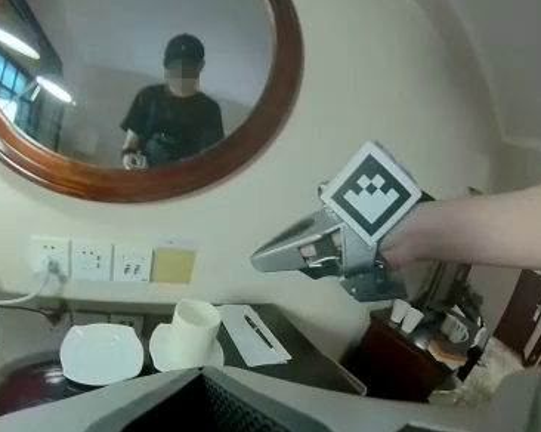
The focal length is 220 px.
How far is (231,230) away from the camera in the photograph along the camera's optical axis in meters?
0.564

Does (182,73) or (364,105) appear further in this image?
(364,105)

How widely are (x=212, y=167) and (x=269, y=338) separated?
1.381 ft

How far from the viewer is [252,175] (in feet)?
1.861

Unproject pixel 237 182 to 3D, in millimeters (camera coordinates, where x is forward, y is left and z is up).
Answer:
(548, 78, 82)

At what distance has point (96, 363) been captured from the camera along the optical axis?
0.754 feet

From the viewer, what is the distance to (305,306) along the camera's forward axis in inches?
31.63

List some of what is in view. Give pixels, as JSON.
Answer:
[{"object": "large oval wood-framed mirror", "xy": [129, 55]}]

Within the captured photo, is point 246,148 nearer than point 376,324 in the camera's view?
Yes

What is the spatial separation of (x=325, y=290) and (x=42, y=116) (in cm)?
98.3

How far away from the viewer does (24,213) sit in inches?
11.00

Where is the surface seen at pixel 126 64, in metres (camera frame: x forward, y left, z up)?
(0.351, 0.258, 0.319)

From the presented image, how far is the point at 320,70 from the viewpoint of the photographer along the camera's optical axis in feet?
2.050

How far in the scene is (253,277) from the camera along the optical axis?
63.6 centimetres

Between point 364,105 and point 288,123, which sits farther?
point 364,105

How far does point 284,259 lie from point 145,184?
0.331 meters

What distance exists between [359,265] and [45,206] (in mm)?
545

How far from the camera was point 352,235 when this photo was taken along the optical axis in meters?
0.213
